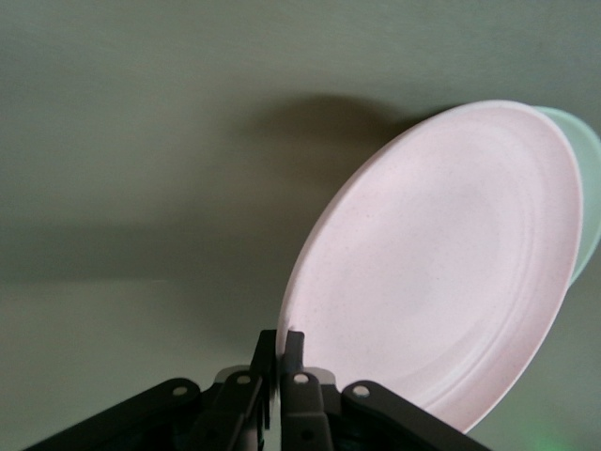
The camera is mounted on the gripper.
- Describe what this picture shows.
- A black gripper holds a pale pink plate by its edge, with a light green plate partly visible behind it against a plain greyish surface.
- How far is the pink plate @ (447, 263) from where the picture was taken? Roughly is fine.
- About 189 millimetres.
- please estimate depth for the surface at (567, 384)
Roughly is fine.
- About 412 millimetres.
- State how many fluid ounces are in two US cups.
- Two US cups equal 16 US fluid ounces.
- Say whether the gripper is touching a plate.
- Yes, it is.
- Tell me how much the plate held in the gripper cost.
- Can't tell from the photo.
